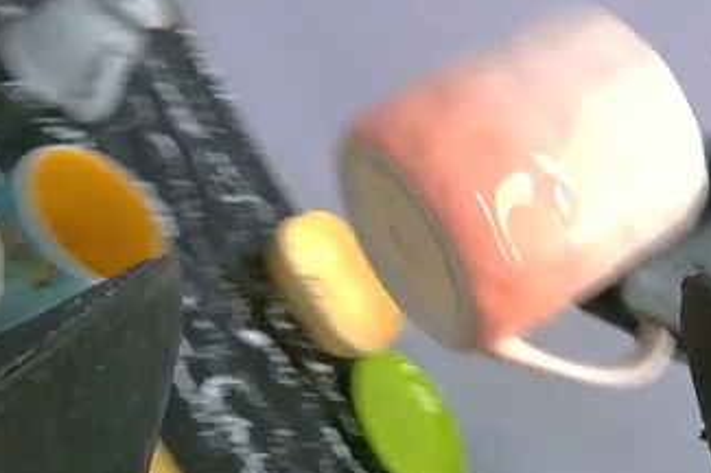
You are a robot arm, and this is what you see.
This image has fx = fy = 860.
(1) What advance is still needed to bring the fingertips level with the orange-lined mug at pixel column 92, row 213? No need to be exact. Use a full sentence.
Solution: Counting only the direction the gripper points, the orange-lined mug at pixel column 92, row 213 is ahead of the jaw tips by 20 cm.
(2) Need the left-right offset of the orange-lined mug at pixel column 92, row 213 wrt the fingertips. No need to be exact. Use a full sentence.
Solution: The left-right offset of the orange-lined mug at pixel column 92, row 213 with respect to the end effector is 19 cm left.
